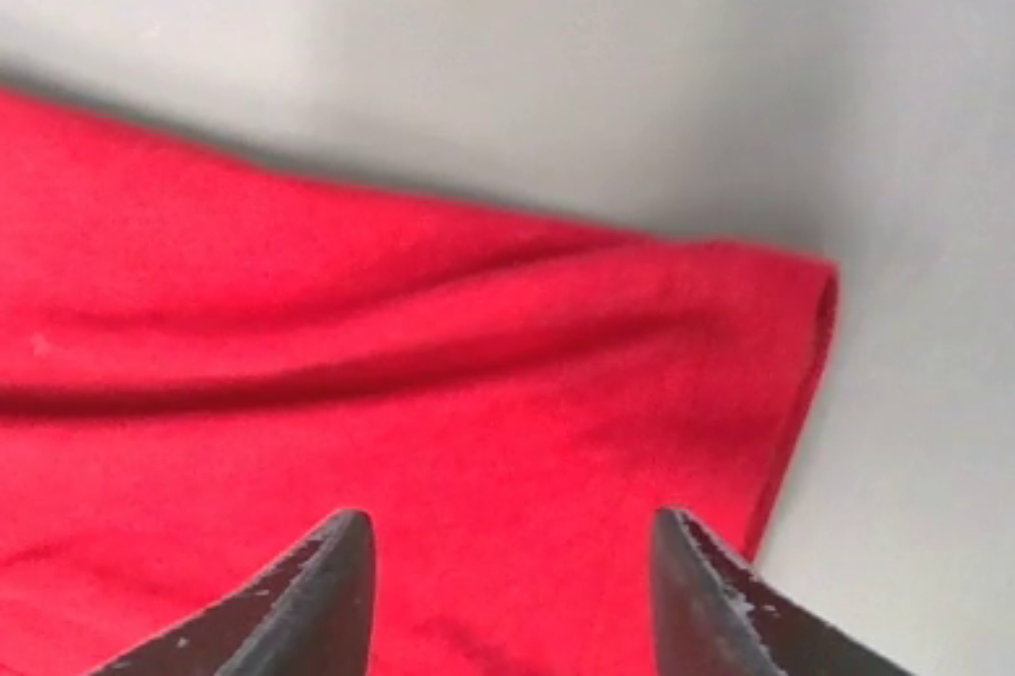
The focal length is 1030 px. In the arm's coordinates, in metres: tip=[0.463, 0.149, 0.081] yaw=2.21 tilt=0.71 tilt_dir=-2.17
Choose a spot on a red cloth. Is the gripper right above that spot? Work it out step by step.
Red cloth: at (45, 364)
Where the gripper would land: (590, 437)
Error right in the picture ≈ -0.125 m
Error up in the picture ≈ 0.008 m
Picture right, in the arm's axes = (cos(yaw), sin(yaw)) = (cos(2.21), sin(2.21)) = (-0.597, 0.803)
Picture up, in the arm's axes = (-sin(yaw), cos(yaw)) = (-0.803, -0.597)
Move = error right × picture right + error up × picture up = -0.125 × (-0.597, 0.803) + 0.008 × (-0.803, -0.597) = (0.068, -0.105) m
Target = tip + move = (0.463, 0.149) + (0.068, -0.105) = (0.531, 0.044) m
Length of the move = √(0.068² + (-0.105)²) = 0.125 m
Lined up (within 0.02 m)? 0.125 ≥ 0.02, so no
